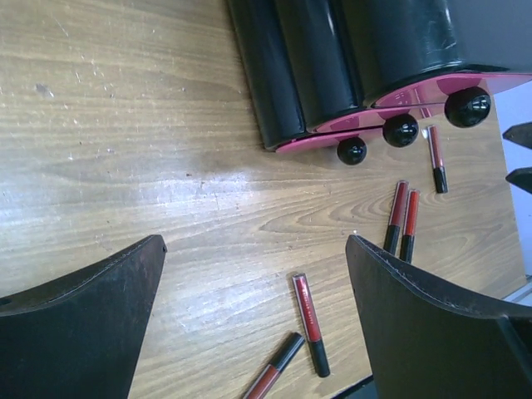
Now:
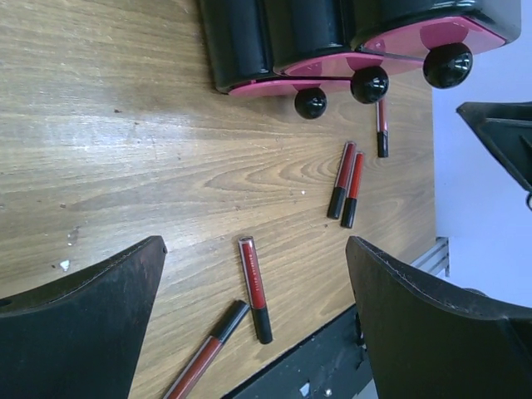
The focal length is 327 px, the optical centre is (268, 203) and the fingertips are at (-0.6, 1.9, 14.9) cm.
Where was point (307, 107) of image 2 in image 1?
[349, 155]
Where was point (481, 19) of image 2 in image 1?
[485, 70]
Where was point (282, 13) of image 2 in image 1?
[309, 87]
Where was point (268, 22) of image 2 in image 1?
[300, 93]
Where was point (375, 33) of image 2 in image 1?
[379, 96]
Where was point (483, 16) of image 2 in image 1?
[487, 67]
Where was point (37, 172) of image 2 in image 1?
[133, 224]
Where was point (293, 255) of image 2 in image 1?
[349, 292]
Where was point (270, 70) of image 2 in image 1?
[305, 130]
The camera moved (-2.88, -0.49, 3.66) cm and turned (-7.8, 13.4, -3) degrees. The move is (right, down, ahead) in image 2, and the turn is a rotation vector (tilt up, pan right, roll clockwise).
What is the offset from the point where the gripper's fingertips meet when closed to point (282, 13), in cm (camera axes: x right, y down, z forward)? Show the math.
Same point in image 1: (309, 87)
Lens distortion: small
Without the rotation = (309, 87) rotated by (7.8, -13.4, 3) degrees = (240, 35)
Disparity in x = 240 − 282 = -42 px
Pixels from centre = 240 − 268 = -28 px
Depth = (focal length × move right − pixels from centre × move ahead) ÷ disparity = (327 × (-2.88) − (-28) × 3.66) ÷ (-42) = (-941.76 − (-102.48)) ÷ (-42) = -839.28 ÷ (-42) = 20.0 cm
Right of the camera = (x − centre x) × depth ÷ focal length = (282 − 268) × 20.0 ÷ 327 = 0.9 cm
Down from the camera = (y − centre y) × depth ÷ focal length = (13 − 203) × 20.0 ÷ 327 = -11.6 cm
From the fingertips = (right, down, depth) − fingertips = (0.9, -11.6, 20.0) − (-0.6, 1.9, 14.9) = (1.5, -13.5, 5.1) cm
Is that point where the fingertips would close? no
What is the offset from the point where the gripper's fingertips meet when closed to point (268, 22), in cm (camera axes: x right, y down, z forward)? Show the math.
Same point in image 1: (300, 93)
Lens distortion: small
Without the rotation = (300, 93) rotated by (7.8, -13.4, 3) degrees = (230, 40)
Disparity in x = 230 − 268 = -38 px
Pixels from centre = 230 − 268 = -38 px
Depth = (focal length × move right − pixels from centre × move ahead) ÷ disparity = (327 × (-2.88) − (-38) × 3.66) ÷ (-38) = (-941.76 − (-139.08)) ÷ (-38) = -802.68 ÷ (-38) = 21.1 cm
Right of the camera ≈ 0.1 cm
Down from the camera ≈ -11.8 cm
From the fingertips = (right, down, depth) − fingertips = (0.1, -11.8, 21.1) − (-0.6, 1.9, 14.9) = (0.7, -13.7, 6.2) cm
Is that point where the fingertips would close? no
